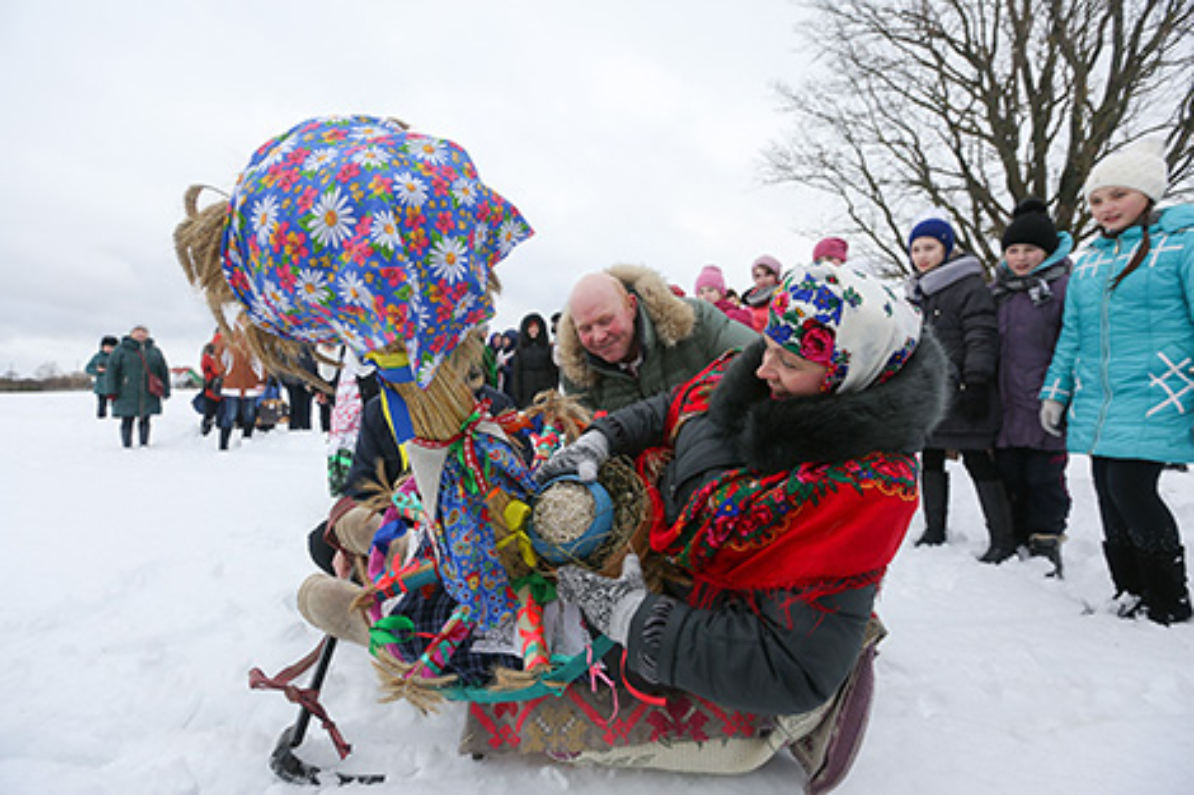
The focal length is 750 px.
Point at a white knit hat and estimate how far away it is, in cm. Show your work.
Location: (1134, 168)
Edges: (1083, 186), (1164, 161)
Size in pixels = √((1164 − 1083)² + (186 − 161)²) = 85 px
True size ≈ 24.3 cm
Distance = focal length × true size / size in pixels = 750 × 24.3 / 85 = 214.4 cm
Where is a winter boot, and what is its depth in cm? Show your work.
Location: (997, 521)
Edges: (989, 481), (1002, 562)
Size in pixels = √((1002 − 989)² + (562 − 481)²) = 82 px
True size ≈ 31.6 cm
Distance = focal length × true size / size in pixels = 750 × 31.6 / 82 = 289.0 cm
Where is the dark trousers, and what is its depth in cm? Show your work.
Location: (1134, 504)
Edges: (1096, 455), (1164, 552)
Size in pixels = √((1164 − 1096)² + (552 − 455)²) = 118 px
True size ≈ 34.2 cm
Distance = focal length × true size / size in pixels = 750 × 34.2 / 118 = 217.4 cm
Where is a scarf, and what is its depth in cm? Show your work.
Location: (786, 519)
Edges: (656, 516), (908, 524)
Size in pixels = √((908 − 656)² + (524 − 516)²) = 252 px
True size ≈ 41.6 cm
Distance = focal length × true size / size in pixels = 750 × 41.6 / 252 = 123.8 cm
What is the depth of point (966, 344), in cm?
289.0
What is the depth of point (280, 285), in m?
1.067
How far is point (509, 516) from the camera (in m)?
1.297
